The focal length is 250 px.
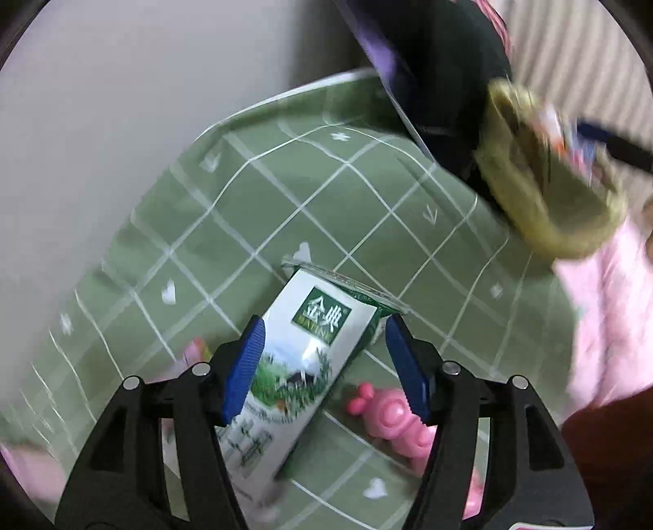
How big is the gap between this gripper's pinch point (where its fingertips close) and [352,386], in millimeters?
47

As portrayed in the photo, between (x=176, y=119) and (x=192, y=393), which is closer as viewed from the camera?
(x=192, y=393)

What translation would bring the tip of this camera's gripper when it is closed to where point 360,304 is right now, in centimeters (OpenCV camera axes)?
(2.1, -1.1, 0.7)

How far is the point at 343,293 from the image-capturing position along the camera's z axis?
0.458 ft

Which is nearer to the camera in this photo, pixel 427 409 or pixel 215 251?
pixel 427 409

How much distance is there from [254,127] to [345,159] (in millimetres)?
73

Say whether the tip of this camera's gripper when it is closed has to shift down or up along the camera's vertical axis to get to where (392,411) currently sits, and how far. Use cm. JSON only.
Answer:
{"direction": "down", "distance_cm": 4.5}

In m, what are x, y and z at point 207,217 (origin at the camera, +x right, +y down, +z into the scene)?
(-0.083, -0.032, 0.167)

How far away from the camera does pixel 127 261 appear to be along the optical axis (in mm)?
150

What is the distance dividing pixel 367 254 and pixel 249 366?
4.82 inches

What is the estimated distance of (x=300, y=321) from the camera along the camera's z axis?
0.417 ft

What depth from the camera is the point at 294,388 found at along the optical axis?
109 millimetres

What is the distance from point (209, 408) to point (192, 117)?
19.2 centimetres

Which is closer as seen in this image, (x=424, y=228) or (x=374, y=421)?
(x=374, y=421)

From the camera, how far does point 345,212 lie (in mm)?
177

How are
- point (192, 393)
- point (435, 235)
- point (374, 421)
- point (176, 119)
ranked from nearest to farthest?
1. point (192, 393)
2. point (374, 421)
3. point (176, 119)
4. point (435, 235)

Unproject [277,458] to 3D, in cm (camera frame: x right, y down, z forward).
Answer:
(-2.1, 9.4, 9.1)

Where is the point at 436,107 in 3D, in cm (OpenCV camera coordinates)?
(11.0, -15.0, 19.3)

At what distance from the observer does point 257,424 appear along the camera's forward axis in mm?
98

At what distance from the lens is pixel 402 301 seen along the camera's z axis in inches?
6.92

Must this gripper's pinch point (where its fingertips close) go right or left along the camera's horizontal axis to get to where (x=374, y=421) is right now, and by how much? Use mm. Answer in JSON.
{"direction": "right", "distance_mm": 28}

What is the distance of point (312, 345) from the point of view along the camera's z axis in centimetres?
12.0

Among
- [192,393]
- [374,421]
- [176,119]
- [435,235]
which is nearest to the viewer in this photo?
[192,393]

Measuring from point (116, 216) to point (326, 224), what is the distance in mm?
165

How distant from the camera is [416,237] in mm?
186

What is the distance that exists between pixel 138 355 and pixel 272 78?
25.5 centimetres

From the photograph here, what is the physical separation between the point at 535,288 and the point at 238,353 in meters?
0.27
